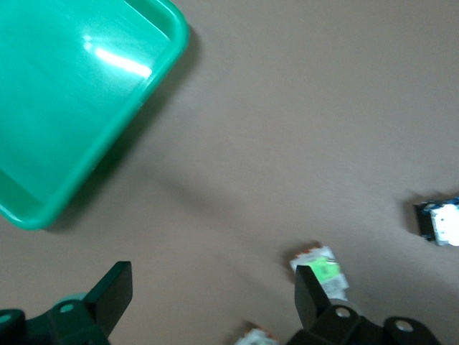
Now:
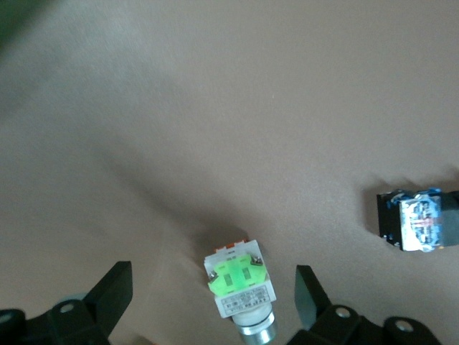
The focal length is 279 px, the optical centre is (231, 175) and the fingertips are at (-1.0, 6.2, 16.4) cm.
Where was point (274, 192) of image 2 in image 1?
[334, 211]
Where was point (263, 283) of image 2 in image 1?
[337, 276]
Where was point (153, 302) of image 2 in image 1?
[254, 296]
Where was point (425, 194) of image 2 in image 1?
[450, 203]
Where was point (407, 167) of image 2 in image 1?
[436, 182]
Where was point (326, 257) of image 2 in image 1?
[379, 254]
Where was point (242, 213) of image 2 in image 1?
[313, 228]
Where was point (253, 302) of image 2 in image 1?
[332, 289]
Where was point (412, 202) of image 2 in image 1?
[441, 210]
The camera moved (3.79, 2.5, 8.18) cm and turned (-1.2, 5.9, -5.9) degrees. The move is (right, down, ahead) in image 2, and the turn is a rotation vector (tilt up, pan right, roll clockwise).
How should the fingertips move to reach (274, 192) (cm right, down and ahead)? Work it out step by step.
Same point in image 1: (334, 211)
Lens distortion: small
Without the rotation = (334, 211) rotated by (1.2, -5.9, 5.9) degrees = (299, 213)
Disparity in x = 299 - 274 = 25 px
Pixels from centre = 299 - 231 = 68 px
Depth = (focal length × move right - pixels from centre × move ahead) / disparity = (279 × 3.79 - 68 × 8.18) / 25 = (1057.41 - 556.24) / 25 = 501.17 / 25 = 20.0 cm
Right of the camera = (x - centre x) × depth / focal length = (274 - 231) × 20.0 / 279 = 3.1 cm
Down from the camera = (y - centre y) × depth / focal length = (192 - 175) × 20.0 / 279 = 1.2 cm
Offset = (right, down, depth) - fingertips = (3.1, 1.2, 20.0) - (-1.0, 6.2, 16.4) = (4.1, -5.0, 3.6) cm
Between the fingers? no
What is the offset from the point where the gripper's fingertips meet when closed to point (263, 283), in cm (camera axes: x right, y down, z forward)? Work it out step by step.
Same point in image 1: (337, 276)
Lens distortion: small
Without the rotation = (337, 276) rotated by (1.2, -5.9, 5.9) degrees = (295, 275)
Disparity in x = 295 - 263 = 32 px
Pixels from centre = 295 - 231 = 64 px
Depth = (focal length × move right - pixels from centre × move ahead) / disparity = (279 × 3.79 - 64 × 8.18) / 32 = (1057.41 - 523.52) / 32 = 533.89 / 32 = 16.7 cm
Right of the camera = (x - centre x) × depth / focal length = (263 - 231) × 16.7 / 279 = 1.9 cm
Down from the camera = (y - centre y) × depth / focal length = (283 - 175) × 16.7 / 279 = 6.5 cm
Offset = (right, down, depth) - fingertips = (1.9, 6.5, 16.7) - (-1.0, 6.2, 16.4) = (2.9, 0.3, 0.3) cm
Between the fingers? maybe
